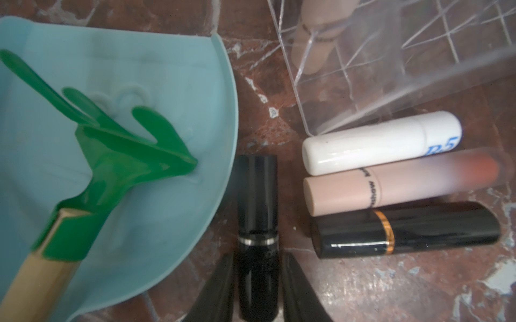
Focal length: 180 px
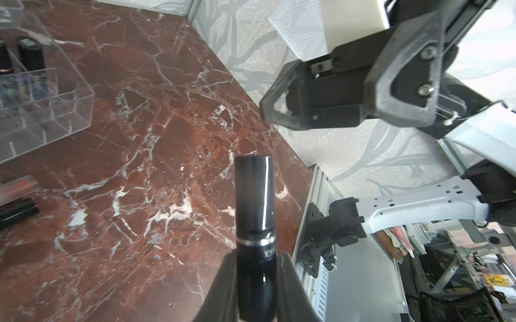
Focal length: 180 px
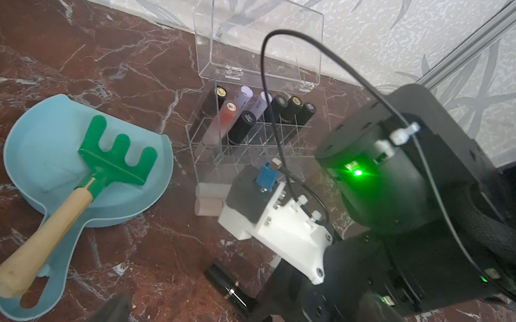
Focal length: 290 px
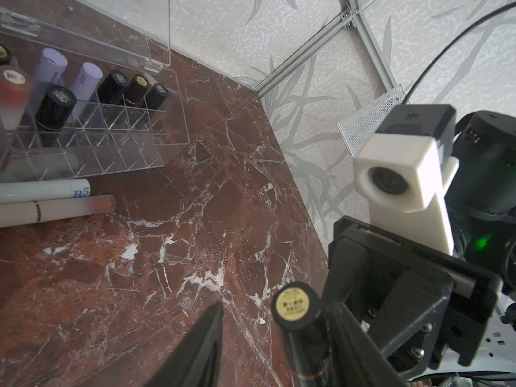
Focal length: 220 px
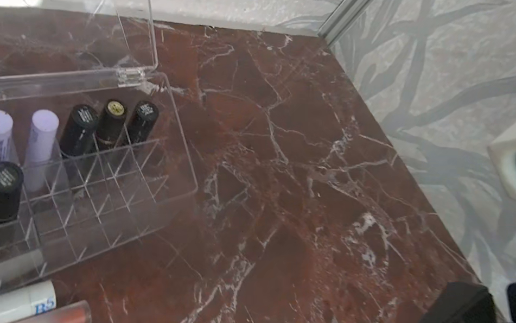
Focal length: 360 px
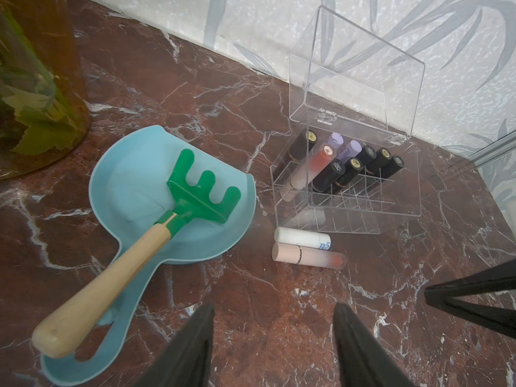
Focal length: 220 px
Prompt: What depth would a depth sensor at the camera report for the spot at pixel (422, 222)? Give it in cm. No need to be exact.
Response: 38 cm

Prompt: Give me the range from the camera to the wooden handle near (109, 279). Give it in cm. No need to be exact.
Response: 15 cm

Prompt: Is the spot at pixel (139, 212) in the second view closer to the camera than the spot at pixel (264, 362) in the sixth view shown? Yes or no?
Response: No

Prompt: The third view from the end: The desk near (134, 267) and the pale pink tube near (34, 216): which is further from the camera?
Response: The desk

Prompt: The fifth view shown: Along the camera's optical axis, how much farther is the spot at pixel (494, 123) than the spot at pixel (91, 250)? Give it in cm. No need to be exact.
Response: 37 cm

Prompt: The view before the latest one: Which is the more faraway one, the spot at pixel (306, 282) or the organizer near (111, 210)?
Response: The spot at pixel (306, 282)

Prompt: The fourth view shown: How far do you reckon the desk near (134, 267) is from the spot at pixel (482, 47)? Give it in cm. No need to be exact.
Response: 88 cm

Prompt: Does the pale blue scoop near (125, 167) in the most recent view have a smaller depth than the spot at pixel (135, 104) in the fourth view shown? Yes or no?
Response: Yes

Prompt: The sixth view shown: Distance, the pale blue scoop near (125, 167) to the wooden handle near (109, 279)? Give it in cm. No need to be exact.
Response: 12 cm

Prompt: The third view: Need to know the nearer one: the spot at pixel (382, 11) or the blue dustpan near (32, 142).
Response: The blue dustpan near (32, 142)

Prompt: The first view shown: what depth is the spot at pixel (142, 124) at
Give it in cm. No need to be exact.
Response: 10 cm

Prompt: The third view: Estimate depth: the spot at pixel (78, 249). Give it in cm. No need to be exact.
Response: 25 cm

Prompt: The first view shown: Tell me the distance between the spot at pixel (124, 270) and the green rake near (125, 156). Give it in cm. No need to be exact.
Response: 5 cm

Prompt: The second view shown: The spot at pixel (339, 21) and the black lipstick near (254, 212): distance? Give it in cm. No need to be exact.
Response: 17 cm

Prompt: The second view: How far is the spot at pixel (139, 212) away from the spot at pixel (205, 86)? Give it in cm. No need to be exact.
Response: 37 cm

